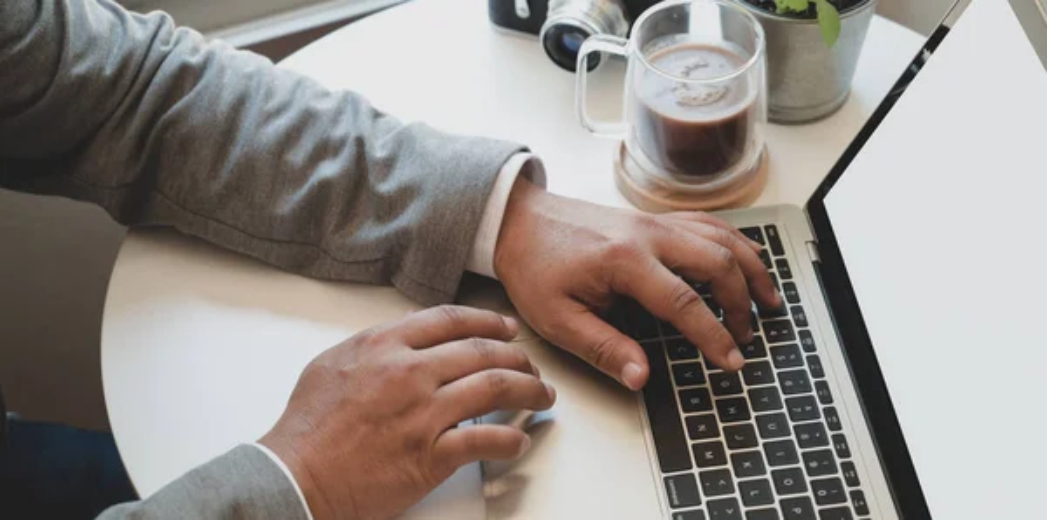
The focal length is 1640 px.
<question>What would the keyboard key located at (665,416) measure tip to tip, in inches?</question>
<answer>~3.4 in</answer>
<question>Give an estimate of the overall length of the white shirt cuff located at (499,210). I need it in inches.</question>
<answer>~3.7 in</answer>
